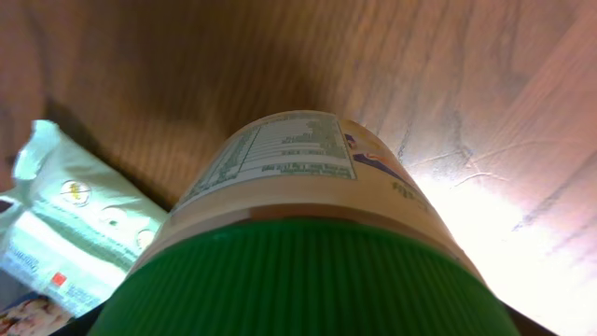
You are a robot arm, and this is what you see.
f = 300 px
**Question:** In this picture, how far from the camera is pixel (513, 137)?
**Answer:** approx. 13.3 centimeters

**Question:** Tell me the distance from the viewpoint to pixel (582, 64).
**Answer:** approx. 12.2 centimeters

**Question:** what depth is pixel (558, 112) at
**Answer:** approx. 12.9 centimeters

